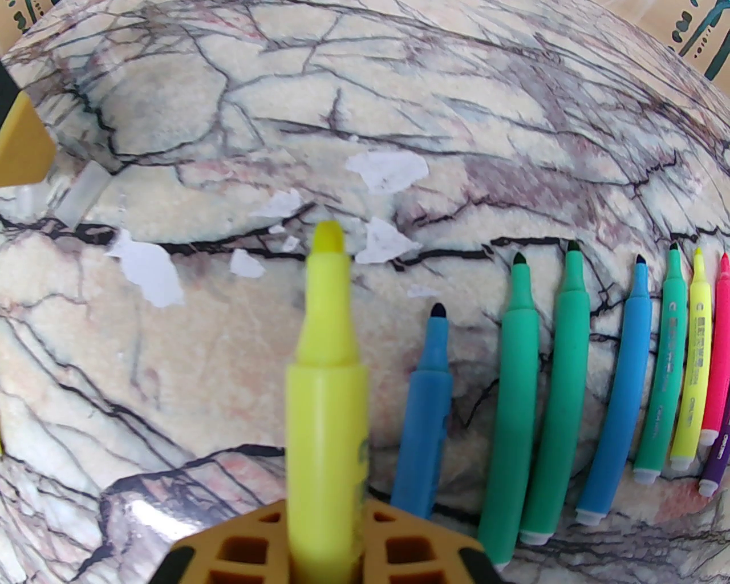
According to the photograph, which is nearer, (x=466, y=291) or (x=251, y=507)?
(x=251, y=507)

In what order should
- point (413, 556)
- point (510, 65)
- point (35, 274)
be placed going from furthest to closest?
point (510, 65) → point (35, 274) → point (413, 556)

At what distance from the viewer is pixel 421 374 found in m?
0.12

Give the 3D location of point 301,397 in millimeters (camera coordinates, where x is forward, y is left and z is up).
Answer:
(57, 4, -15)

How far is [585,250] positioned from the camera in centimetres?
14.4

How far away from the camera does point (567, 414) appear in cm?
11.1

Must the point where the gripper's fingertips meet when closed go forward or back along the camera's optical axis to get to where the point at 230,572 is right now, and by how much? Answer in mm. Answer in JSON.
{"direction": "back", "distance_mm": 39}

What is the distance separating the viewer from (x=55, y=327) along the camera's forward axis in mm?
149

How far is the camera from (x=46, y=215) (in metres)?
0.17

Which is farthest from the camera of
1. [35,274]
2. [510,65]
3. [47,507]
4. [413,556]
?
[510,65]

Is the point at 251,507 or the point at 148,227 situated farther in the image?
the point at 148,227

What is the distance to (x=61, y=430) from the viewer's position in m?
0.13

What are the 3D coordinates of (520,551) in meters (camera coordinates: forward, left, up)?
(0.107, -0.075, -0.099)

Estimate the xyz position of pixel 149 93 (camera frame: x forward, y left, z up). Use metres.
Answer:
(0.196, 0.113, 0.128)

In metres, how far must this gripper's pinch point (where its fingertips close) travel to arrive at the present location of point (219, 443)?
0.06

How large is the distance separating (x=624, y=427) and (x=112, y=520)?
212 millimetres

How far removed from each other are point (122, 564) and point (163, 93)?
0.831 ft

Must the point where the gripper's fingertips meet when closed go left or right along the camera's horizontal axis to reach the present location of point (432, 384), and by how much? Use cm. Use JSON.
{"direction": "right", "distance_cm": 3.1}

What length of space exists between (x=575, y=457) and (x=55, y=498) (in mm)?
229

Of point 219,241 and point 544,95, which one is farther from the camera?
point 544,95

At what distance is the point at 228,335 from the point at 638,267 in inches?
7.27

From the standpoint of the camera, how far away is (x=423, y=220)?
15.3 cm

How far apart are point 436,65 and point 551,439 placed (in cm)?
20.0

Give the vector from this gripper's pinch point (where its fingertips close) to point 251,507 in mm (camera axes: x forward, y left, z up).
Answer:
(31, 30, -28)

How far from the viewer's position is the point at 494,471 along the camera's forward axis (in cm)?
11.1

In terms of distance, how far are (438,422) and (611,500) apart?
0.276 ft

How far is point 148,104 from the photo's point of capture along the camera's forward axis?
7.54 inches
